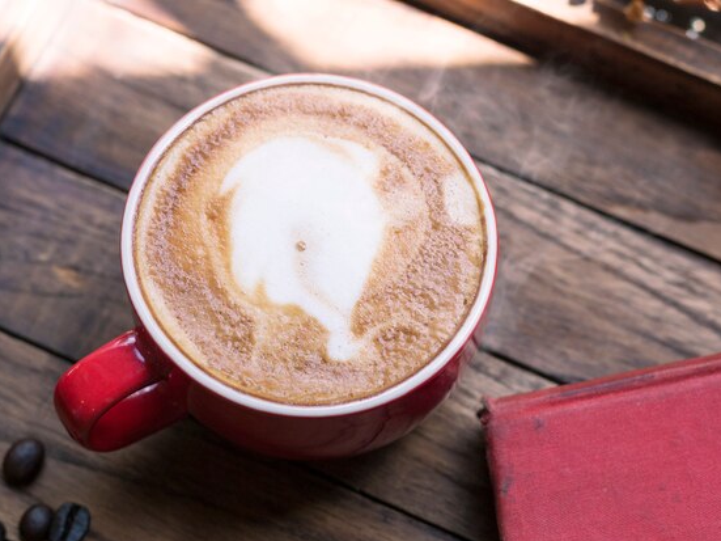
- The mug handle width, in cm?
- The mug handle is approximately 3.3 centimeters in width.
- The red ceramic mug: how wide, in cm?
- A gripper closing on the red ceramic mug needs an opening of about 8.7 centimeters.
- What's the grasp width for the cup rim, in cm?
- Edge to edge, the cup rim spans 9.3 centimeters.
